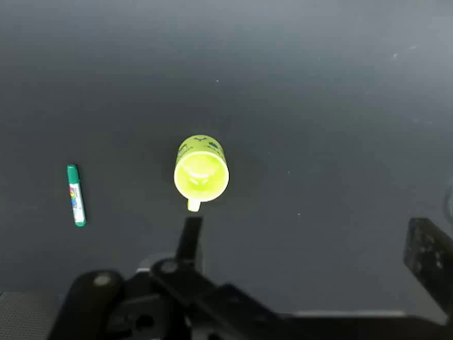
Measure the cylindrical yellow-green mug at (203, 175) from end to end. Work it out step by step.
Actual size ≈ 11.5 cm
Opposite edges: (184, 140), (215, 198)
Size in pixels = √((215 − 184)² + (198 − 140)²) = 66 px
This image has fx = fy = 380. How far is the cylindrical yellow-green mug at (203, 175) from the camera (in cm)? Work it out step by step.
Distance from the camera = focal length × actual size ÷ size in pixels = 380 × 11.5 ÷ 66 = 66.2 cm
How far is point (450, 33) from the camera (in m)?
0.64
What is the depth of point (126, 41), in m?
0.59
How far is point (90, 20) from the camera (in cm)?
56.8
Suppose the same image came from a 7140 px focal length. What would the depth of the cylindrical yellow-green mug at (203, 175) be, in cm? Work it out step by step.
Distance from the camera = focal length × actual size ÷ size in pixels = 7140 × 11.5 ÷ 66 = 1244.1 cm
